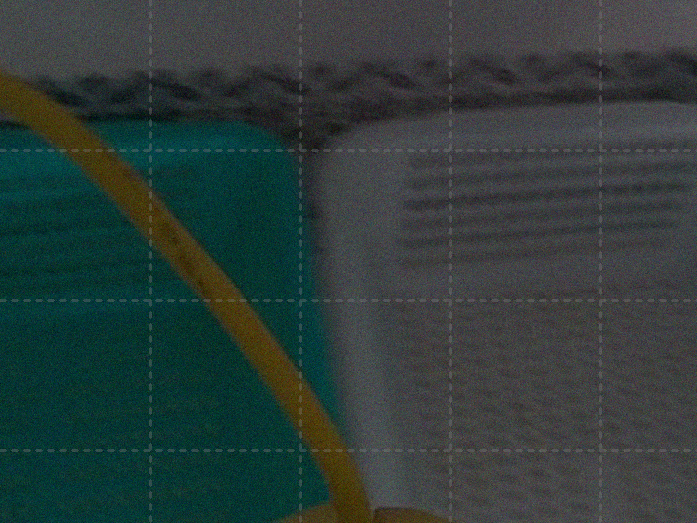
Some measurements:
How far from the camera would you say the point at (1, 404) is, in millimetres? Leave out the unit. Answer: 443
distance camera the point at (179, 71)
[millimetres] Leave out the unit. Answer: 450
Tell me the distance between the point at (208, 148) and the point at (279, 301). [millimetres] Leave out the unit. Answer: 86
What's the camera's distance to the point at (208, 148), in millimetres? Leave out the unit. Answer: 421
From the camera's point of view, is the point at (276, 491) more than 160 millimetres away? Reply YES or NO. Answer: YES
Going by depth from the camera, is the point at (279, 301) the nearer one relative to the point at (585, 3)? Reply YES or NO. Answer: YES
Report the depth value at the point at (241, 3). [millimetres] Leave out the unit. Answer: 421
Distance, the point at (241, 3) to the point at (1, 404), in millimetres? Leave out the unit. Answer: 234
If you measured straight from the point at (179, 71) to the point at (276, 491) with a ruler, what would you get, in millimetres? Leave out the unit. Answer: 217
